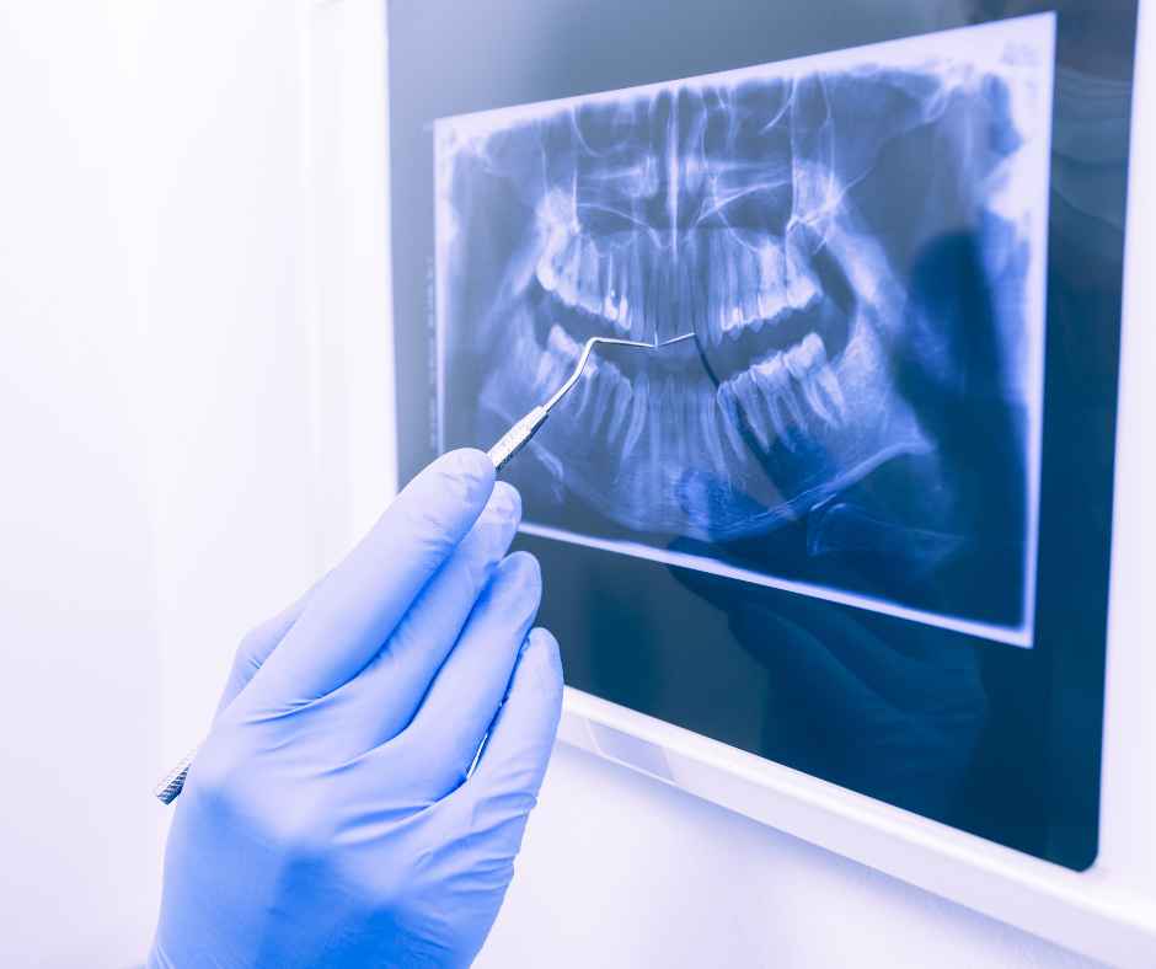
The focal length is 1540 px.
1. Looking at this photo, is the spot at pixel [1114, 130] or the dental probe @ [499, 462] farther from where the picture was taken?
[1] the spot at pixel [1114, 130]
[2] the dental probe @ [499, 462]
2
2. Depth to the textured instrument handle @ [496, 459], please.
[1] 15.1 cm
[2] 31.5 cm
2
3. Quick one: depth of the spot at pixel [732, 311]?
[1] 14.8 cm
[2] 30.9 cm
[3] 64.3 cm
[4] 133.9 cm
2
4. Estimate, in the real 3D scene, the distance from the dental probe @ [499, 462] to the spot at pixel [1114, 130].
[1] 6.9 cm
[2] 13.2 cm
2
